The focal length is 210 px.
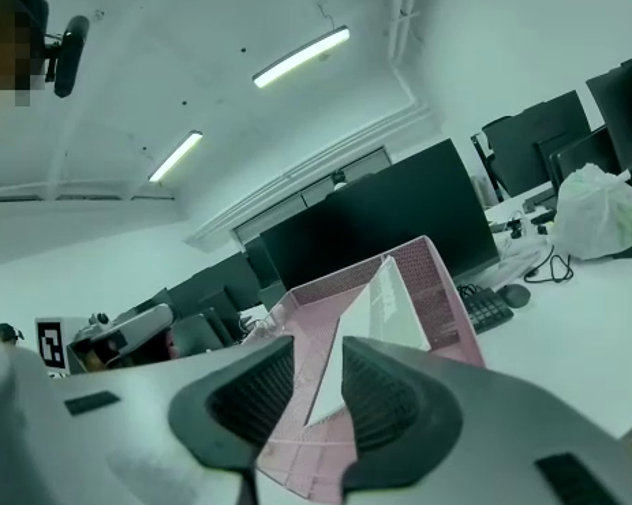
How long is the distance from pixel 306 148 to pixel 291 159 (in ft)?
1.01

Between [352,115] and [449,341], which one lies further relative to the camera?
[352,115]

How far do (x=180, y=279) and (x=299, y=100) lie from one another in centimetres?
376.3

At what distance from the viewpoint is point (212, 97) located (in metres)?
2.18

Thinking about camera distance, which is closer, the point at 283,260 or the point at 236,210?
the point at 283,260

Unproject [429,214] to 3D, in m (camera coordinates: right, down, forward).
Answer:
(0.253, -0.080, 0.418)

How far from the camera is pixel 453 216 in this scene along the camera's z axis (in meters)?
0.40

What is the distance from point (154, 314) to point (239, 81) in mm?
3137

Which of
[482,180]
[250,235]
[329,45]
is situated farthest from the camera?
[250,235]

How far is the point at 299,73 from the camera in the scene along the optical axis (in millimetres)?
2352

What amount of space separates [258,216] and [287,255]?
366.3cm

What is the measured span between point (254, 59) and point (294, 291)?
2933 mm

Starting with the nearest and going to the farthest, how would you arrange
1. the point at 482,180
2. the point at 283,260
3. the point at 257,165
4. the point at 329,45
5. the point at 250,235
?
the point at 283,260 → the point at 329,45 → the point at 482,180 → the point at 257,165 → the point at 250,235

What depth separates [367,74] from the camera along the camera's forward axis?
8.195 feet

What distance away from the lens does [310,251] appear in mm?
512

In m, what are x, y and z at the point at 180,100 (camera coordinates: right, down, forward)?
(-1.771, -1.898, 1.962)

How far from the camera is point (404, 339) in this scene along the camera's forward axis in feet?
0.45

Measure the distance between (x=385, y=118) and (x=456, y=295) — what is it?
10.231 ft

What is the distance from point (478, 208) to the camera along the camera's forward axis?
15.11 inches

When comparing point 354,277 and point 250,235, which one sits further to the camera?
point 250,235

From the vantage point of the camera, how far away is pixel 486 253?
396 mm

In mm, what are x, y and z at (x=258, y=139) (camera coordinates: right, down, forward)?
(-998, -1903, 3145)

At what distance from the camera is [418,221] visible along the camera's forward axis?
1.403ft
